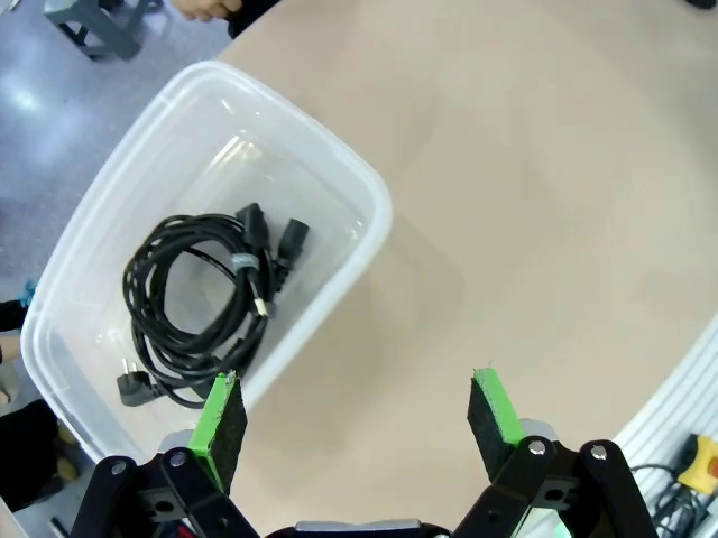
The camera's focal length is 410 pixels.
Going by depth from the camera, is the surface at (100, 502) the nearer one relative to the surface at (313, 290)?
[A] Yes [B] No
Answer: A
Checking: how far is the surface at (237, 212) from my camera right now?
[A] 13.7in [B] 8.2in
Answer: A
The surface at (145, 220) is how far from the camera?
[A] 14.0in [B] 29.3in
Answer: A
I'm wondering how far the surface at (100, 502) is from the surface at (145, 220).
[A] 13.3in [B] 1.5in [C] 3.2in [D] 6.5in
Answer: A
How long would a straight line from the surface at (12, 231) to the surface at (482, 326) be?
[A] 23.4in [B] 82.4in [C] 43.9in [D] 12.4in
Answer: B
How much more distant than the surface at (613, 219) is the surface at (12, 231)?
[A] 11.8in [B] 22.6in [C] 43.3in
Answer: C
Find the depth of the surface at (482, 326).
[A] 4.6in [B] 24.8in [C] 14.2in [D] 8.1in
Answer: C
